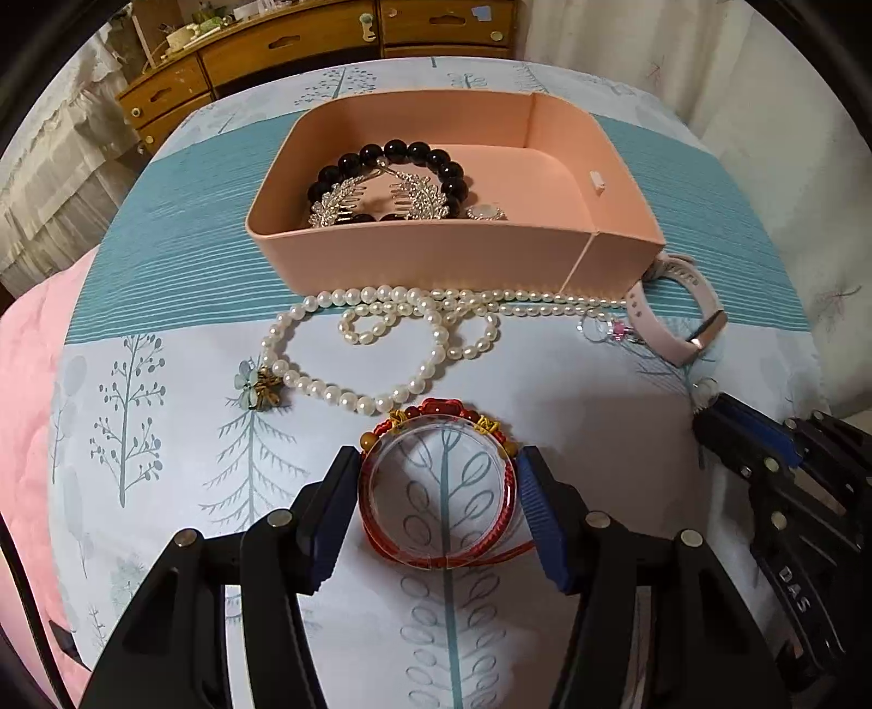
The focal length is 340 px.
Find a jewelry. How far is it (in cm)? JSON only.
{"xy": [386, 301], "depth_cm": 14.9}
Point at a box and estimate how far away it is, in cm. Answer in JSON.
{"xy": [579, 232], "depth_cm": 11.0}
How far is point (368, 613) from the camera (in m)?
0.11
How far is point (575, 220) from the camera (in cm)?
17.0
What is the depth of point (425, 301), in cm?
14.5
